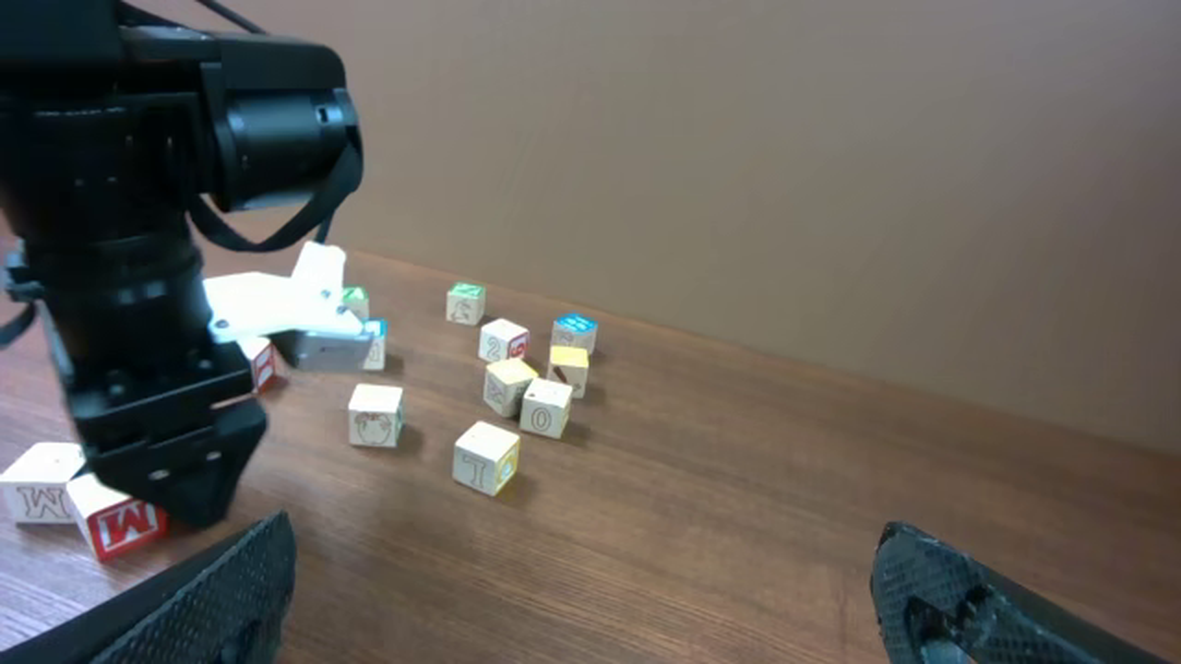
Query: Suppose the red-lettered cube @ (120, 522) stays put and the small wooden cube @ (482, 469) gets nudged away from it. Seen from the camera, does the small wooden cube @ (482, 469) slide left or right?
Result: right
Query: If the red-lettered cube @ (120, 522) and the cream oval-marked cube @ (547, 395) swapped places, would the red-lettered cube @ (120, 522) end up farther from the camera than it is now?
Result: yes
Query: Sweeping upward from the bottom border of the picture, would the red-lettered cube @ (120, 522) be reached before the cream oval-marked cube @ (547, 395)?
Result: yes
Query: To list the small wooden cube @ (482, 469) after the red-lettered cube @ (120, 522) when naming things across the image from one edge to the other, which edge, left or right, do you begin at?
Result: left
